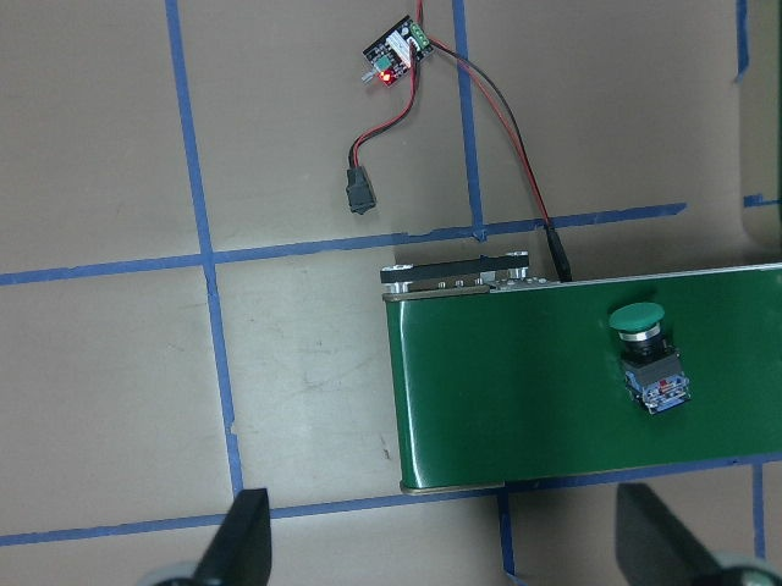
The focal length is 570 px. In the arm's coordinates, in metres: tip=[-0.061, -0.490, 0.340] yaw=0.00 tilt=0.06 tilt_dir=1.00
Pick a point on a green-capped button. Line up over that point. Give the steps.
Green-capped button: at (637, 316)
Where the gripper would land: (401, 349)
Gap right in the image ~ 0.177 m
Gap up in the image ~ 0.021 m
Image right, in the arm's axes = (cos(yaw), sin(yaw)) = (cos(0.00), sin(0.00)) = (1.000, 0.000)
Image up, in the arm's axes = (-sin(yaw), cos(yaw)) = (0.000, 1.000)
Move = gap right * image right + gap up * image up = 0.177 * (1.000, 0.000) + 0.021 * (0.000, 1.000) = (0.177, 0.021) m
Target = tip + move = (-0.061, -0.490) + (0.177, 0.021) = (0.116, -0.469) m
Length of the move = sqrt(0.177**2 + 0.021**2) = 0.178 m
Lined up before the move (within 0.02 m)? 0.178 >= 0.02, so no
